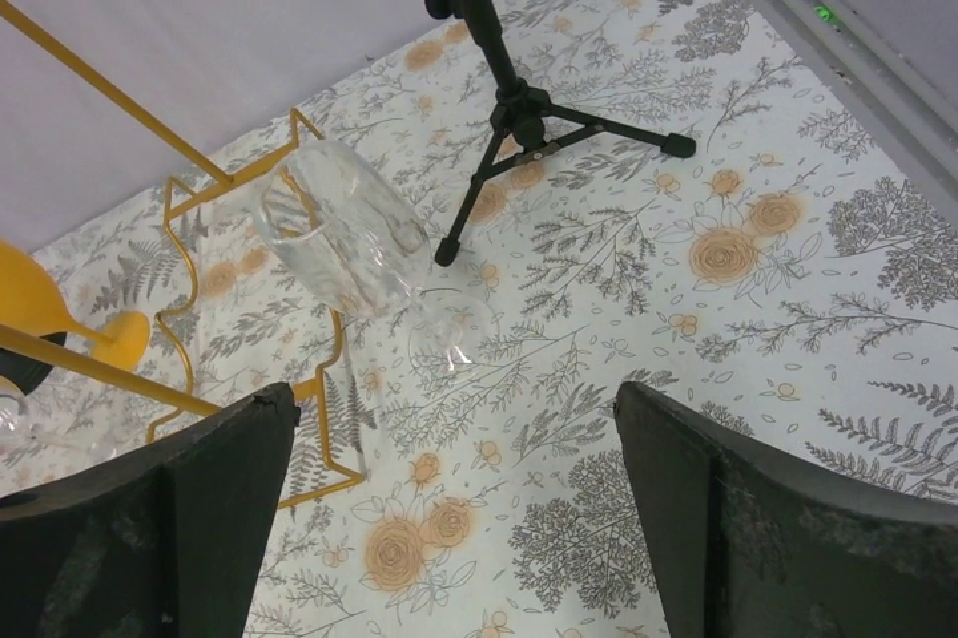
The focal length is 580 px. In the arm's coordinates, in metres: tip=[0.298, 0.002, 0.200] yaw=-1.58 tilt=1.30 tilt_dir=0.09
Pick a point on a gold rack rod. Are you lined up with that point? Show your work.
Gold rack rod: at (55, 43)
Where the gripper would land if lowered vertically: (592, 491)
Offset right in the picture ≈ -0.301 m
Offset up in the picture ≈ 0.287 m
Picture right, in the arm's axes = (cos(yaw), sin(yaw)) = (cos(-1.58), sin(-1.58)) = (-0.009, -1.000)
Picture up, in the arm's axes = (-sin(yaw), cos(yaw)) = (1.000, -0.009)
Move = offset right × picture right + offset up × picture up = -0.301 × (-0.009, -1.000) + 0.287 × (1.000, -0.009) = (0.290, 0.298) m
Target = tip + move = (0.298, 0.002) + (0.290, 0.298) = (0.588, 0.300) m
Distance to move = √(0.290² + 0.298²) = 0.416 m
Lined up (within 0.02 m)? 0.416 ≥ 0.02, so no
